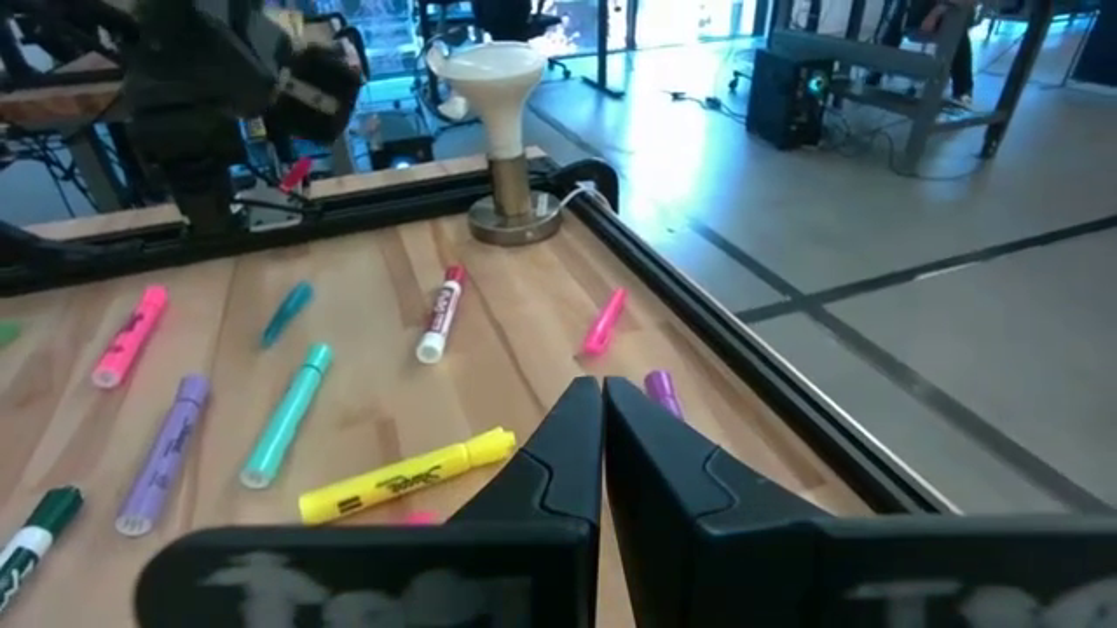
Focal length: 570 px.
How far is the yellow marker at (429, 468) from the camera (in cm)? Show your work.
Physical span ≈ 12.0 cm
Edges: (300, 513), (514, 440)
Span in the image = sqrt((514 - 300)^2 + (513 - 440)^2) = 226 px
Depth = focal length * physical span / span in the image = 570 * 12.0 / 226 = 30.3 cm
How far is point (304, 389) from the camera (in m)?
0.379
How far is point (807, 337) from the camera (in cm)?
180.5
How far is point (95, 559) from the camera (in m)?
0.291
